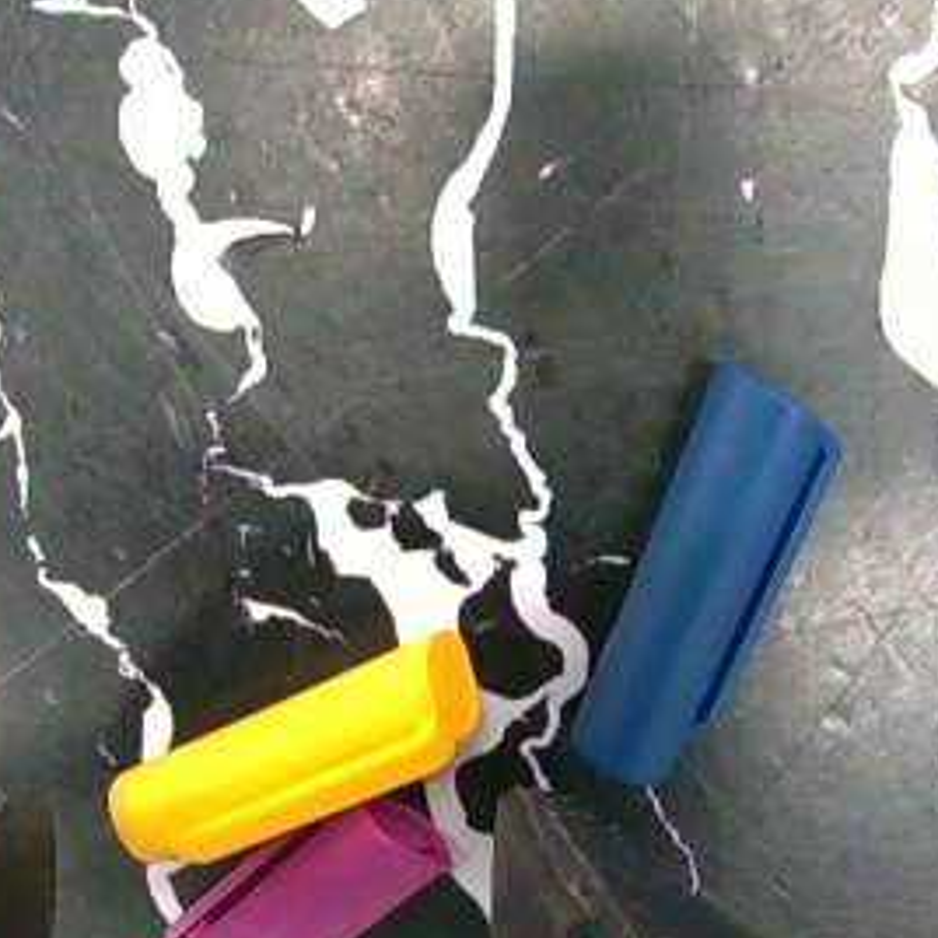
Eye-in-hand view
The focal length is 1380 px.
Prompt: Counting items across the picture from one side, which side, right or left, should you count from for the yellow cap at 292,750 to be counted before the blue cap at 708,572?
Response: Left.

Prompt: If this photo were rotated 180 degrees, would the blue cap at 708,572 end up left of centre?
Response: Yes.

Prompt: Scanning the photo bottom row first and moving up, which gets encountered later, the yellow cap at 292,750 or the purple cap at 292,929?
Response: The yellow cap.

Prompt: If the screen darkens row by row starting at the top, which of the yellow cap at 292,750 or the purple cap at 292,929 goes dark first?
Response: The yellow cap.

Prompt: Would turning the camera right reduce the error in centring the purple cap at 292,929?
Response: No.

